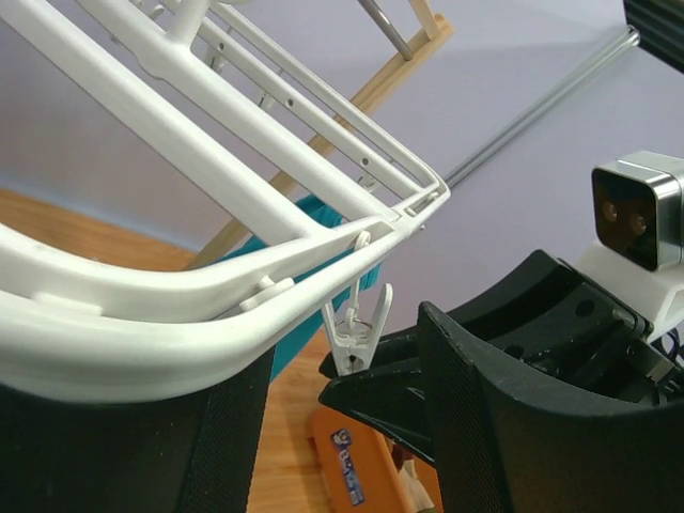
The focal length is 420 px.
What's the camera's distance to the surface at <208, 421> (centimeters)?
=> approximately 7.9cm
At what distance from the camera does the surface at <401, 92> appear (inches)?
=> approximately 31.6in
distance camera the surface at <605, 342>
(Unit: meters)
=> approximately 0.152m
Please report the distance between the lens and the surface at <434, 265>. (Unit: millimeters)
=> approximately 995mm
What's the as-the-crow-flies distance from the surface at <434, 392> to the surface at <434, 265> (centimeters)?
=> approximately 89.0cm
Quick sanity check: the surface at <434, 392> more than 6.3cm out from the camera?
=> yes
